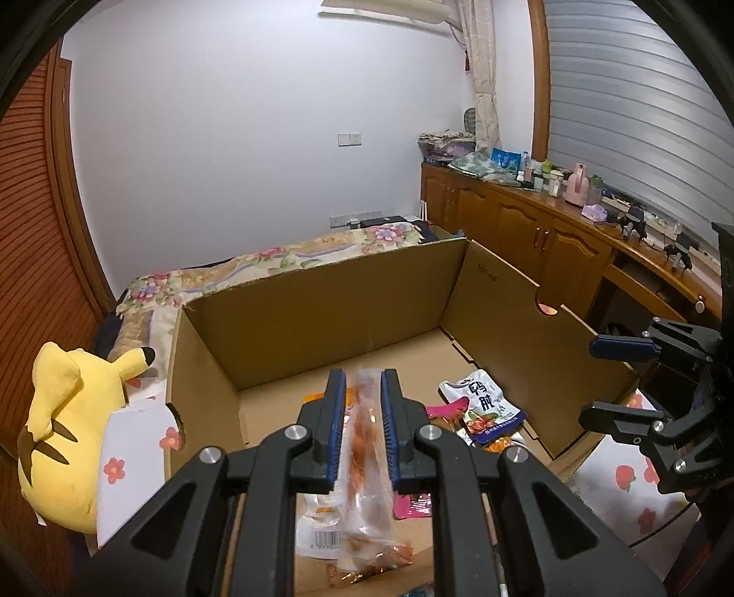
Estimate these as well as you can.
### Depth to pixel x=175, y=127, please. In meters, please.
approximately 1.18 m

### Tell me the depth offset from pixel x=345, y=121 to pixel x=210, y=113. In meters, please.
approximately -0.38 m

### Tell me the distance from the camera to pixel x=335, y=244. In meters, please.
approximately 1.23 m

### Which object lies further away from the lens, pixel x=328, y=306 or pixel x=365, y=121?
pixel x=365, y=121

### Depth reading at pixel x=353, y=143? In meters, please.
approximately 1.72 m

